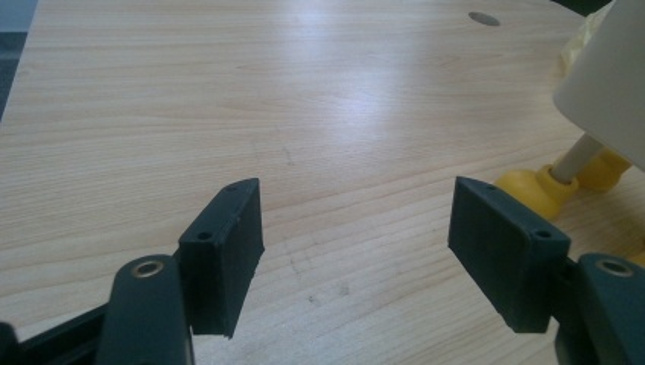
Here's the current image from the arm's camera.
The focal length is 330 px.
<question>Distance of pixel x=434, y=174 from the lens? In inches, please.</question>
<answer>9.5in</answer>
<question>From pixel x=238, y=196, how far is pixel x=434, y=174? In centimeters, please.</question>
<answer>18.6cm</answer>
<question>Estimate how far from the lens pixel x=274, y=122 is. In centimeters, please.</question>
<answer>25.1cm</answer>
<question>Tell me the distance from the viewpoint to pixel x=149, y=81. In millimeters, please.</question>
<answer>260mm</answer>
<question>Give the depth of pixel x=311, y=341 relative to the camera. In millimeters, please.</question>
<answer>151mm</answer>
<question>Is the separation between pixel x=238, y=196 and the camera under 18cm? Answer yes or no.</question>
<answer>yes</answer>
